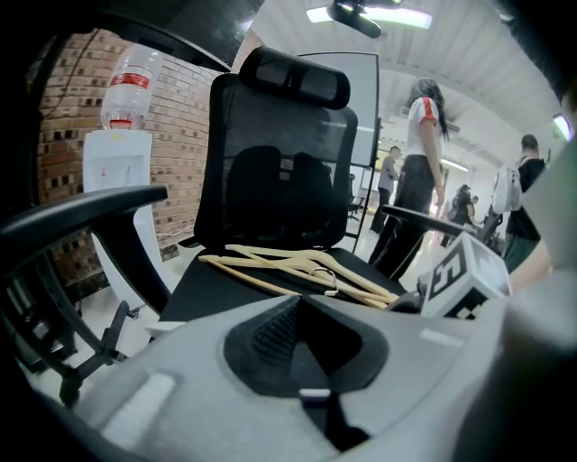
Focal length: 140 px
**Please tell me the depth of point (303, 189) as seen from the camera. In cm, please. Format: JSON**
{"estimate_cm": 38.5}

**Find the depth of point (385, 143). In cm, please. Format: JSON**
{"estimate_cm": 358.2}

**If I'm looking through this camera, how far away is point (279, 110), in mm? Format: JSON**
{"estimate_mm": 311}

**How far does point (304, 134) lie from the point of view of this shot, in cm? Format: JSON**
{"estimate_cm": 34.9}

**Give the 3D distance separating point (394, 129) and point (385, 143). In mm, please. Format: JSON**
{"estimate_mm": 1172}

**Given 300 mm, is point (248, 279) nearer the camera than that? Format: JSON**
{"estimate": true}

